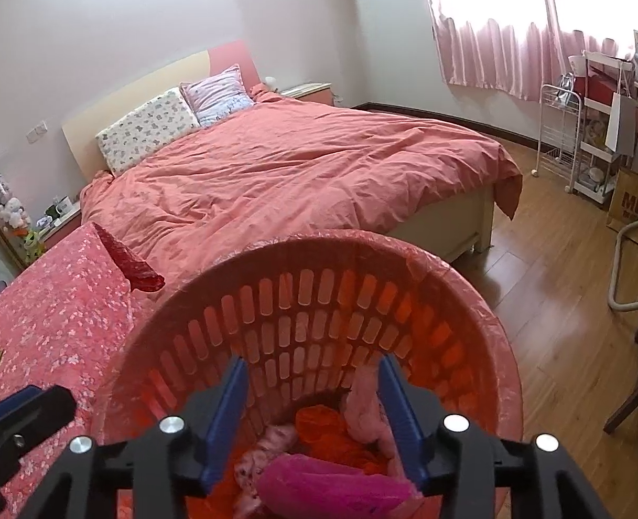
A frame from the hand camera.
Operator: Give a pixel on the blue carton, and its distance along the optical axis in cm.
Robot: not in this picture
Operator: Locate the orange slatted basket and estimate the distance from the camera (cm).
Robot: x=316, y=267, 26.8cm
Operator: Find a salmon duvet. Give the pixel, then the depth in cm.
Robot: x=290, y=167, 101.2cm
